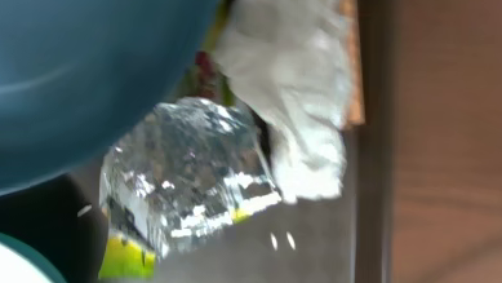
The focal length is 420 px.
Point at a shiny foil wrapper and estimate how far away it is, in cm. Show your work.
Position in the image: (187, 182)
Endpoints: (107, 214), (256, 132)
Size in pixels = √((256 - 107)² + (214 - 132)²) = 170 px
Actual size ≈ 7.1 cm
Distance from the camera = focal length · actual size / size in pixels = 420 · 7.1 / 170 = 17.5 cm
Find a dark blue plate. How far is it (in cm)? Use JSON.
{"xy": [35, 35], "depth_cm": 18.0}
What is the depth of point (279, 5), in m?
0.18
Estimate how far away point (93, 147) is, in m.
0.15
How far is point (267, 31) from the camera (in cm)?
17.7
